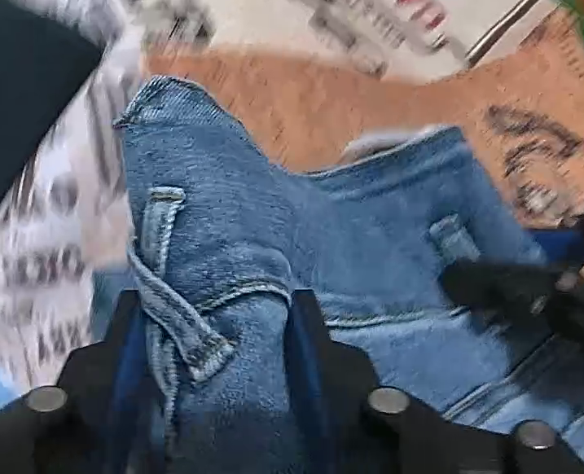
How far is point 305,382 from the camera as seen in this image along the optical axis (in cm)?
9.4

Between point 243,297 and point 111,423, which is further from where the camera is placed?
point 243,297

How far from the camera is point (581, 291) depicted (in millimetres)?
145

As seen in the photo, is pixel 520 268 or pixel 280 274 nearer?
pixel 280 274

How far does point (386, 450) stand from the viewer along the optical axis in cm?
7.5

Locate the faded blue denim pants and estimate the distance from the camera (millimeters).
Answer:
[388, 243], 181 millimeters

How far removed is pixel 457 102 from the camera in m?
0.36

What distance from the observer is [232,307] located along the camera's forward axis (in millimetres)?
114

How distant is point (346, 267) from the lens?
163 mm

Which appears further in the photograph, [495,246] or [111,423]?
[495,246]

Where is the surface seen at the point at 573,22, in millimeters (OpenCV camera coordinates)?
(282, -195, 399)

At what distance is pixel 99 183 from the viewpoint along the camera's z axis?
204 millimetres

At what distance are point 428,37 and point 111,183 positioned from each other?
0.30 m

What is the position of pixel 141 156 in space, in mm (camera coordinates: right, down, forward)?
(-42, -23, 136)

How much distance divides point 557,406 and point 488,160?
214 millimetres

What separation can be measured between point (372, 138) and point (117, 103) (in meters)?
0.14

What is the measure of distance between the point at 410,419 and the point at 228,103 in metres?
0.20

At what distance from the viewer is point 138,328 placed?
0.11 m
